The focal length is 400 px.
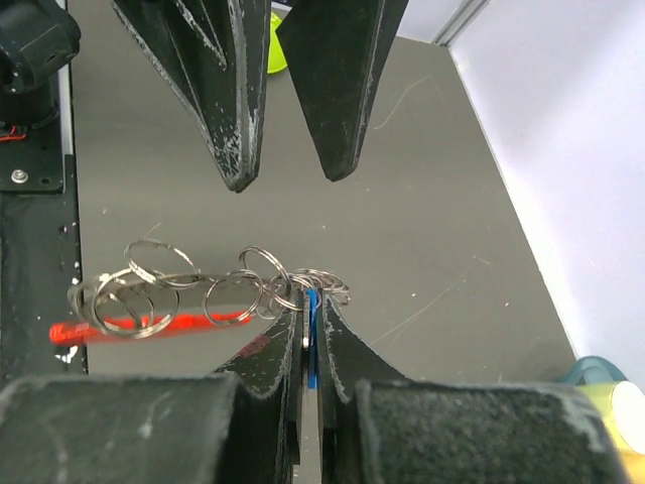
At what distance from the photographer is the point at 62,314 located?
368 millimetres

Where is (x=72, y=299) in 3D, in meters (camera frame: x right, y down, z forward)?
(-0.235, 0.051, 0.367)

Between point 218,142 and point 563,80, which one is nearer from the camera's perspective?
point 218,142

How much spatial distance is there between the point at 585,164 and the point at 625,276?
0.632 feet

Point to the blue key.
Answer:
(312, 349)

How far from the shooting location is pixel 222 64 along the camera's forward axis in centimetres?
11.6

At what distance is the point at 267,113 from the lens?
0.57 m

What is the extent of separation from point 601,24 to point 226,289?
2.306 ft

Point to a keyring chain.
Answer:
(208, 307)

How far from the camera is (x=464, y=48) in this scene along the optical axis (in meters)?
0.85

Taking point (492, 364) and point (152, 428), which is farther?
point (492, 364)

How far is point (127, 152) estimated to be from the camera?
45.7cm

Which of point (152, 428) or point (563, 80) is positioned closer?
point (152, 428)

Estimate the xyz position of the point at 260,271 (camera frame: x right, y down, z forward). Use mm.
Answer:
(-74, 32, 473)

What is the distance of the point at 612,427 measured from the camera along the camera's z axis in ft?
1.57

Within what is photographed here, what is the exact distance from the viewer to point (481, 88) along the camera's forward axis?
2.686 feet

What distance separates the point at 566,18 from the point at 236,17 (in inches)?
30.67

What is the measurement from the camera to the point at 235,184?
0.420 ft
